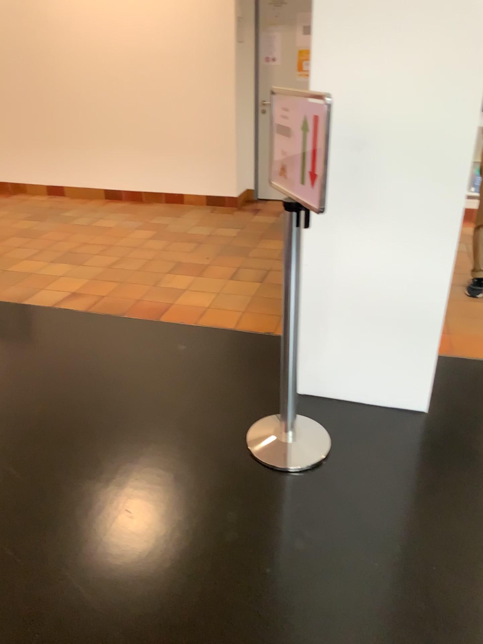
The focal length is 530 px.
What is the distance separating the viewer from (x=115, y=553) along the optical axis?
175cm

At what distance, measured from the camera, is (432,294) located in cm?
218

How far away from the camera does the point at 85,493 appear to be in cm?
200

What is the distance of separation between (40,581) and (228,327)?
181cm

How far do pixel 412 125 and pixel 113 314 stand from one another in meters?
2.16

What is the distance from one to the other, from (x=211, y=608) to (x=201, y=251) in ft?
10.4

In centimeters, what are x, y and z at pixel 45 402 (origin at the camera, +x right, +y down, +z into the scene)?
(-92, 41, 252)

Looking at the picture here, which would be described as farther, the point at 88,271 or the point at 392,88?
the point at 88,271

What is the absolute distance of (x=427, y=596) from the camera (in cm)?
161

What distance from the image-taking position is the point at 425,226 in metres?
2.08

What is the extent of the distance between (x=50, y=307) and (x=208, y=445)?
1772 millimetres

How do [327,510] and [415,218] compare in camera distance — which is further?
[415,218]

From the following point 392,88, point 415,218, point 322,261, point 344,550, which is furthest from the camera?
point 322,261

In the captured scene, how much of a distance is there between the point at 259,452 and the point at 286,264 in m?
0.80

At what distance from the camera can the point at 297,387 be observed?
2.41m

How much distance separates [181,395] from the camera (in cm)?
258

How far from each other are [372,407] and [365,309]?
492 mm

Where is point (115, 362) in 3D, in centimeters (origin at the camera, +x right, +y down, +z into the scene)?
(-67, 25, 287)

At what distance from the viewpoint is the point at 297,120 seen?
5.54 feet

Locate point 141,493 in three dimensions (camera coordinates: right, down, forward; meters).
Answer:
(-0.37, 0.67, 2.00)

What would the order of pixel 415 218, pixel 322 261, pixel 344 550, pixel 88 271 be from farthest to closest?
pixel 88 271 > pixel 322 261 > pixel 415 218 > pixel 344 550

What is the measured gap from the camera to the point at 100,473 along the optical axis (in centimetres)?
210
